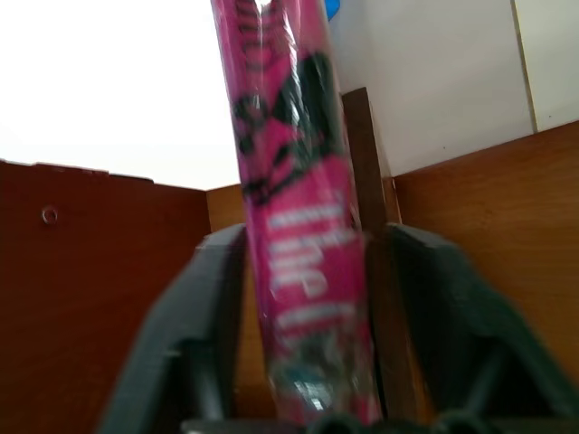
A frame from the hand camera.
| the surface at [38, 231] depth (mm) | 153 |
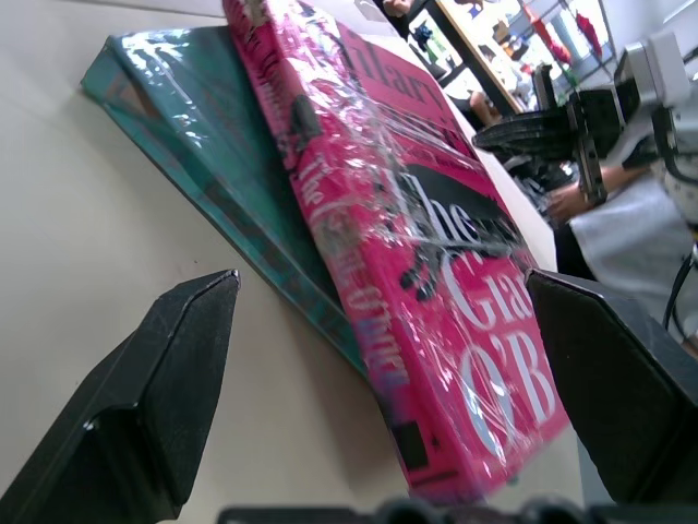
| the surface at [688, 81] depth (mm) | 290 |
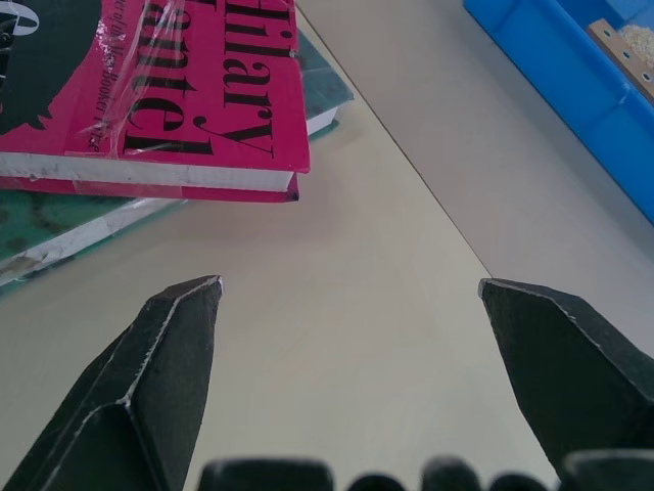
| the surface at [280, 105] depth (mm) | 203 |
